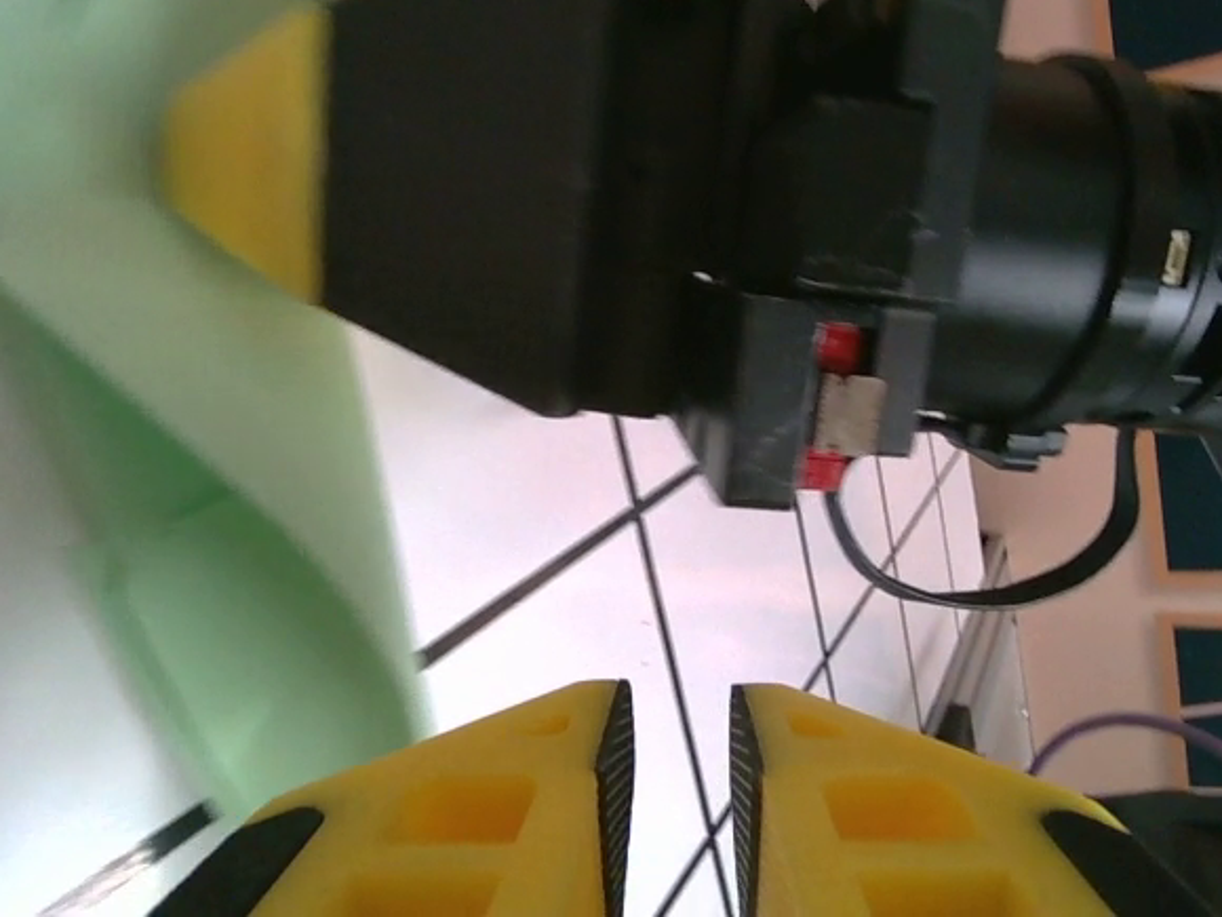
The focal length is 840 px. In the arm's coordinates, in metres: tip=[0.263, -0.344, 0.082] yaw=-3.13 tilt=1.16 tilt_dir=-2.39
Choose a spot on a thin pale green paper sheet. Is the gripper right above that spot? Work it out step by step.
Thin pale green paper sheet: pixel (194, 395)
Going straight down, the gripper lands at: (276, 681)
Error right in the picture ≈ -0.019 m
Error up in the picture ≈ 0.042 m
Picture right, in the arm's axes = (cos(yaw), sin(yaw)) = (cos(-3.13), sin(-3.13)) = (-1.000, -0.012)
Picture up, in the arm's axes = (-sin(yaw), cos(yaw)) = (0.012, -1.000)
Move = error right * picture right + error up * picture up = -0.019 * (-1.000, -0.012) + 0.042 * (0.012, -1.000) = (0.020, -0.042) m
Goal = tip + move = (0.263, -0.344) + (0.020, -0.042) = (0.283, -0.386) m
Distance to move = sqrt(0.020^2 + (-0.042)^2) = 0.047 m
Lined up (within 0.02 m)? 0.047 >= 0.02, so no
